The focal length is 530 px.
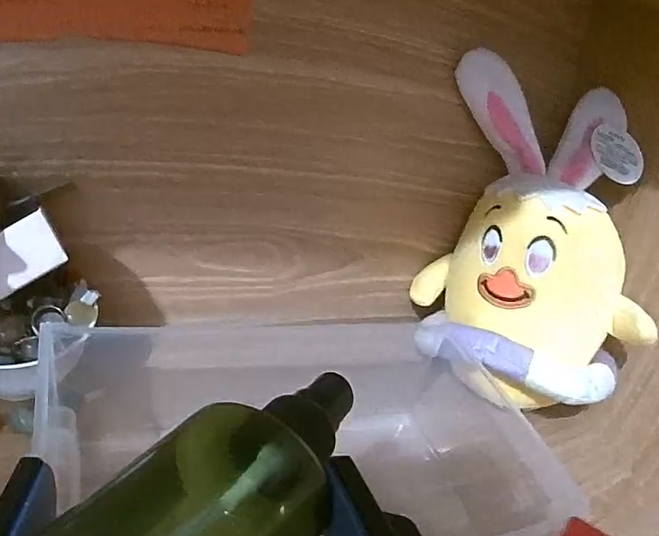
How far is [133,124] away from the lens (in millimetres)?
313

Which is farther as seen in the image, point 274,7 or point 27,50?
point 274,7

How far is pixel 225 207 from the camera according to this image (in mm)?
370

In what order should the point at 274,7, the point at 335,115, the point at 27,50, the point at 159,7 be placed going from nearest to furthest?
the point at 27,50, the point at 159,7, the point at 274,7, the point at 335,115

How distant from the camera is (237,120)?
0.344 metres

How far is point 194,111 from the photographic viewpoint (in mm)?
328

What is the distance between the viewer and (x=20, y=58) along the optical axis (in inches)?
10.24

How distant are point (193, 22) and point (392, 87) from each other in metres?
0.154

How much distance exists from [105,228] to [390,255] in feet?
0.780

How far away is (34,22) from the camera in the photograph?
0.835 ft

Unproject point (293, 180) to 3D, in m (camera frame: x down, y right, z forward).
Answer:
(-0.064, -0.025, 0.384)

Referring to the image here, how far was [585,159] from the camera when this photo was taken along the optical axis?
39.4 centimetres

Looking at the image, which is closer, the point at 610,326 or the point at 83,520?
the point at 83,520

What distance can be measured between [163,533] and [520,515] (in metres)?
0.261

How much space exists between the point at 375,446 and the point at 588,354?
0.177 metres

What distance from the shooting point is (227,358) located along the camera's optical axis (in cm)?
28.9

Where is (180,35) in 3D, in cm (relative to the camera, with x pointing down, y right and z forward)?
(-14.9, -8.5, 30.0)
